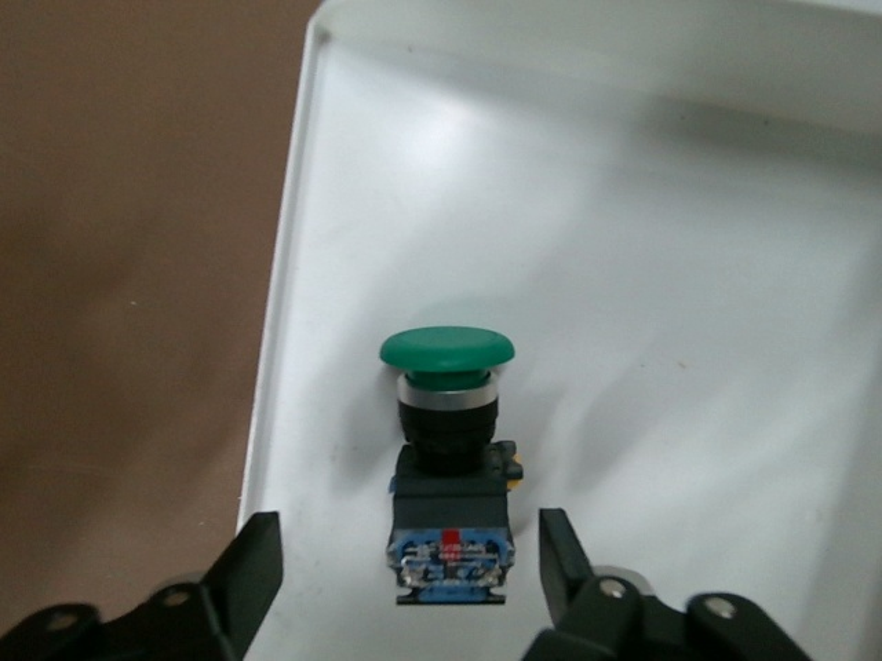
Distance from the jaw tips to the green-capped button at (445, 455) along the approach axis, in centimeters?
1.8 cm
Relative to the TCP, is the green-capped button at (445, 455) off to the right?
yes
